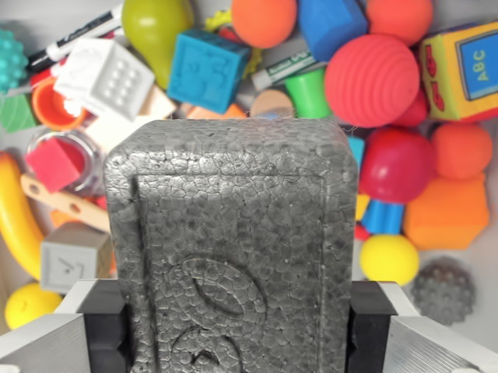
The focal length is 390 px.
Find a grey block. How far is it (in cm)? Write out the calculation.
Pixel: (232, 211)
Edge pixels: (115, 246), (352, 246)
Apparent span = 352 − 115 = 237 px
Real span ≈ 5.1 cm
Depth = focal length × real span ÷ apparent span = 390 × 5.1 ÷ 237 = 8.4 cm
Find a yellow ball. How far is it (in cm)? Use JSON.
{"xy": [387, 256], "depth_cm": 42.8}
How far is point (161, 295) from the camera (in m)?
0.093
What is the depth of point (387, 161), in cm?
37.6
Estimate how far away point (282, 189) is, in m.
0.080
